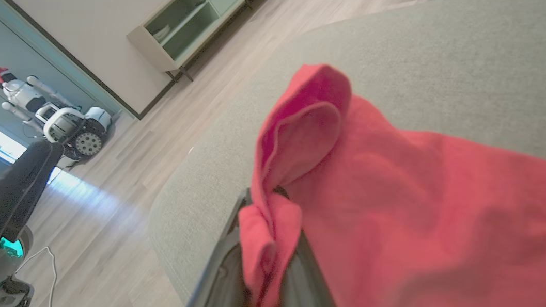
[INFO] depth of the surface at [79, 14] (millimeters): 2014
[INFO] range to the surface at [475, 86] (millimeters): 217
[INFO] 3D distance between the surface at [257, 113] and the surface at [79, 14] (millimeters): 2450
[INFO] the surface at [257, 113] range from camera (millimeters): 421
